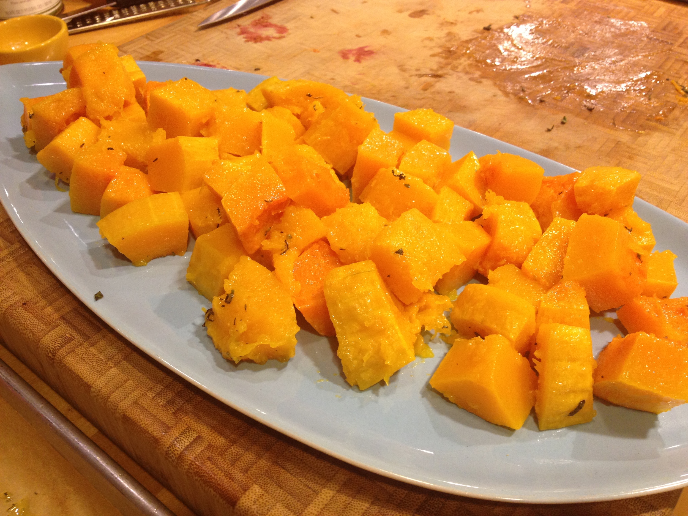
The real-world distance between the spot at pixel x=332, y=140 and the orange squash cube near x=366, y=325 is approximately 8 centimeters.
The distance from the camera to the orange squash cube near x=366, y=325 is 21 centimeters.
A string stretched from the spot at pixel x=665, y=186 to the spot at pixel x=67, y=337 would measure 25 centimeters.
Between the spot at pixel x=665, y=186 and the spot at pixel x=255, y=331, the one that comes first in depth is the spot at pixel x=255, y=331.
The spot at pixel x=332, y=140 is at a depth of 26 centimeters.
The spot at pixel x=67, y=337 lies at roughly 23 centimeters from the camera.
